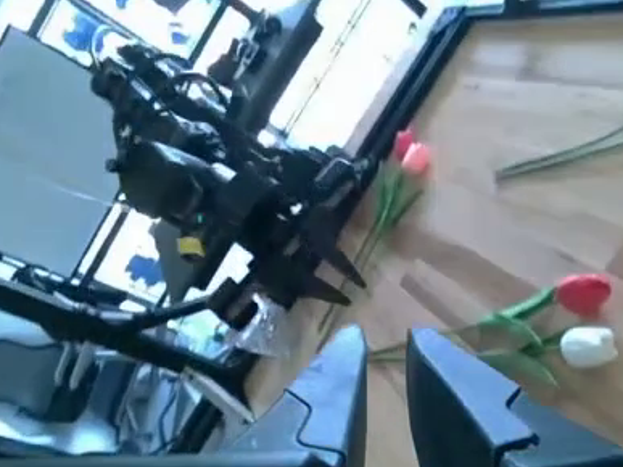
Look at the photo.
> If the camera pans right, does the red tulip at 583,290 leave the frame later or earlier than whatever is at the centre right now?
later
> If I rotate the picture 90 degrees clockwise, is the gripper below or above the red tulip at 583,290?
above
